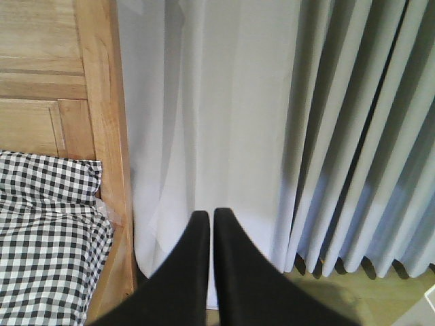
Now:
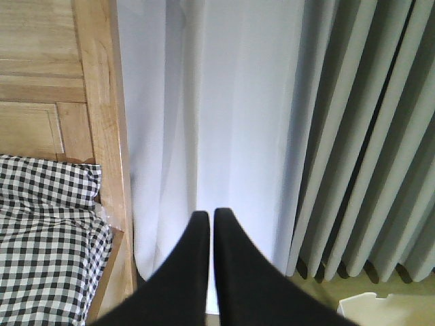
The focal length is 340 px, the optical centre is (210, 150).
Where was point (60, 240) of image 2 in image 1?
[62, 233]
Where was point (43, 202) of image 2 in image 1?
[45, 197]
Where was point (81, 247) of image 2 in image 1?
[82, 241]
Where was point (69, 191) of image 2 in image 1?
[70, 187]
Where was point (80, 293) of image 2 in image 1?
[82, 285]
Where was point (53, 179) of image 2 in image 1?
[54, 175]
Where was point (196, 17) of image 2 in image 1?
[194, 16]
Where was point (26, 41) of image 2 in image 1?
[29, 39]
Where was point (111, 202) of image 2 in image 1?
[111, 198]
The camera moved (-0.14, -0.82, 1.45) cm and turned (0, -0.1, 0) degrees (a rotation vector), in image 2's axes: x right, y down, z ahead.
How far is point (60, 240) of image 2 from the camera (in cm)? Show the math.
Match in image 1: (62, 233)
Lens distortion: small
Without the rotation = (62, 233) rotated by (0, 0.1, 0) degrees = (63, 233)
Shift in y = 233 - 240 = -7 px, too small to triangulate
Estimated depth ≈ 62.7 cm
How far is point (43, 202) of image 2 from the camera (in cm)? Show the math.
Match in image 1: (45, 197)
Lens distortion: small
Without the rotation = (45, 197) rotated by (0, 0.1, 0) degrees = (46, 197)
Shift in y = 197 - 202 = -5 px, too small to triangulate
Estimated depth ≈ 72.7 cm
